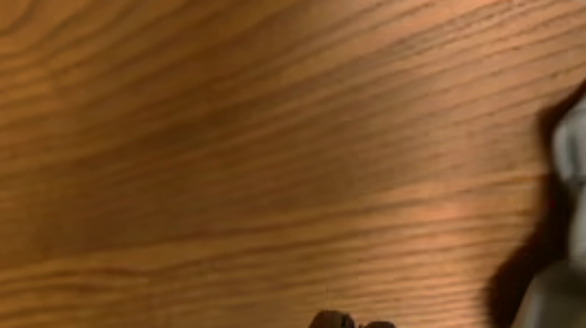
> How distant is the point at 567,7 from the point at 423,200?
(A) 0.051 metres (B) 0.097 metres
B
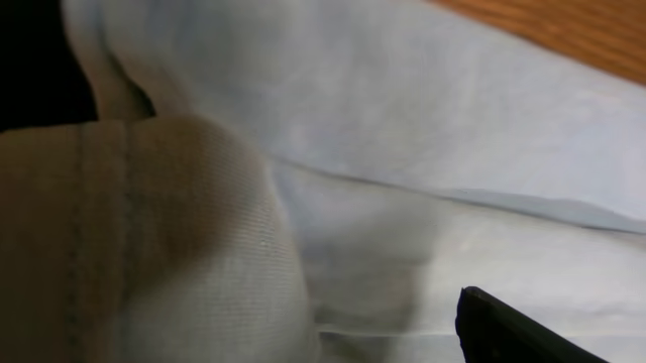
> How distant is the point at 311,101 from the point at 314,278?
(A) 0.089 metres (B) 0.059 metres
B
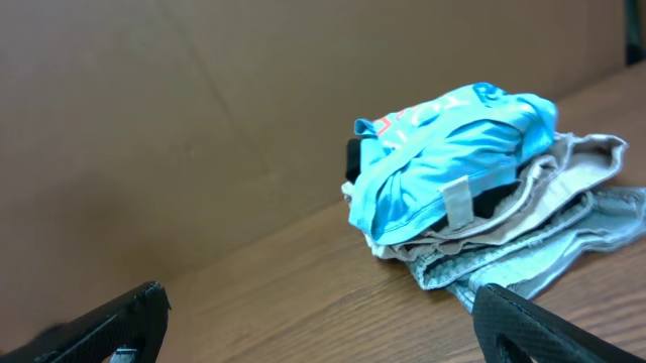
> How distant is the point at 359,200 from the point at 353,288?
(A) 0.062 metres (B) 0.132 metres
B
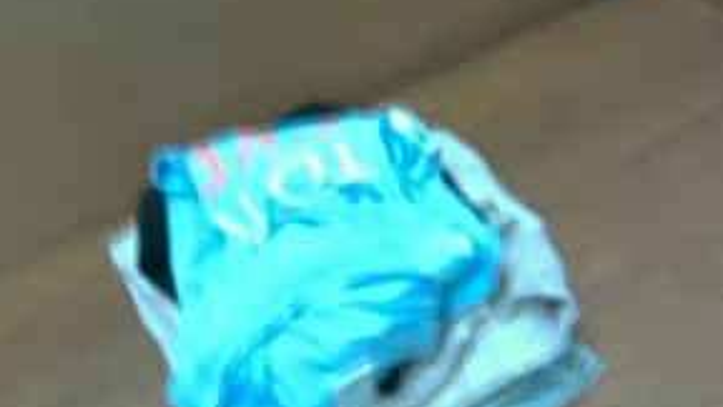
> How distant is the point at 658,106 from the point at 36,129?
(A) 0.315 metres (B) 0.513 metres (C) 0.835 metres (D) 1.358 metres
B
